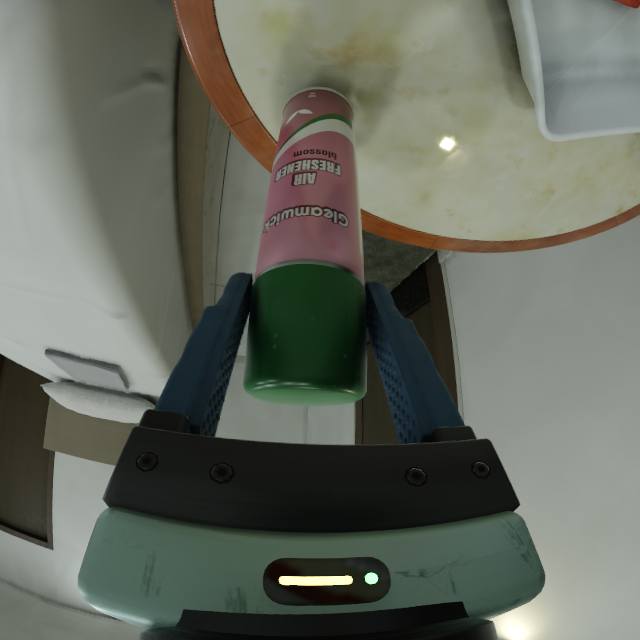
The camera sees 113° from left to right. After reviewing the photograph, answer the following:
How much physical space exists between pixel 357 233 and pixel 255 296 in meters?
0.060

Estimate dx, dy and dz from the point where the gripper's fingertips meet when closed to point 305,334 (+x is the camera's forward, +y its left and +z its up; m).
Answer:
(-0.044, 0.000, -0.020)

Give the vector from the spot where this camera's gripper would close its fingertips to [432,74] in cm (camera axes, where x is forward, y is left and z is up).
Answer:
(3.8, -9.9, 18.9)

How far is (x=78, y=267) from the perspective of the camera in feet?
1.112

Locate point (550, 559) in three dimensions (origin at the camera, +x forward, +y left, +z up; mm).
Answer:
(536, -608, -631)

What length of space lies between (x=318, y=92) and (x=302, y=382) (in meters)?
0.204

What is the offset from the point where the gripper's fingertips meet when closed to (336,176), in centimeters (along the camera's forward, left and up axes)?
(-0.5, -1.5, 6.2)

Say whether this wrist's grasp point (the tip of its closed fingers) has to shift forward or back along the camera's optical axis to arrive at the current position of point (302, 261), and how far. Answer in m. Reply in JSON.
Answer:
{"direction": "back", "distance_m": 0.030}

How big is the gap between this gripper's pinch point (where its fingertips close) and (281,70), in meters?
0.197

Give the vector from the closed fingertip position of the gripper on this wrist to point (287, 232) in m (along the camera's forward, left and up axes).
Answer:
(-0.022, 0.009, 0.025)

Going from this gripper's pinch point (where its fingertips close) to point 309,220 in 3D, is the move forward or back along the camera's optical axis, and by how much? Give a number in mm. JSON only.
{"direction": "back", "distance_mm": 22}

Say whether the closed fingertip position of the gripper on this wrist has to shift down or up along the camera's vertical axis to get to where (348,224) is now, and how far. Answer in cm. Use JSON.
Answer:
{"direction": "up", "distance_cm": 3.2}

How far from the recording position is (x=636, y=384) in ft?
1.530

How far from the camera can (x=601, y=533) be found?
434 mm

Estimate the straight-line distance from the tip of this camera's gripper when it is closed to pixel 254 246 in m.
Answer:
1.268

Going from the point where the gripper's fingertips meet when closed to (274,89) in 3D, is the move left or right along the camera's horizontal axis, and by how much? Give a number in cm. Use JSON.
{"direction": "left", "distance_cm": 3.3}

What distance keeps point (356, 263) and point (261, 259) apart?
45mm

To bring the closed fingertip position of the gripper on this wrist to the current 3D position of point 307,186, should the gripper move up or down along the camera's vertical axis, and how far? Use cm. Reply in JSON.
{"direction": "up", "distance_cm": 5.3}

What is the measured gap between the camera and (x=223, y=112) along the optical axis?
248 mm

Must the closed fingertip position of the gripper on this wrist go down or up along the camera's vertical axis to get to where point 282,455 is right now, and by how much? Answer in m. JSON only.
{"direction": "down", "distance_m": 0.041}
